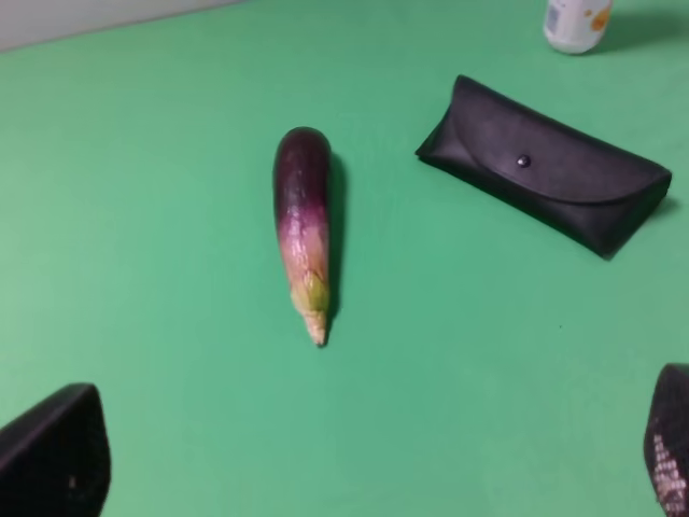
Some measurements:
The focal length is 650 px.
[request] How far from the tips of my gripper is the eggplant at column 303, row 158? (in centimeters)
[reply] 33.9 cm
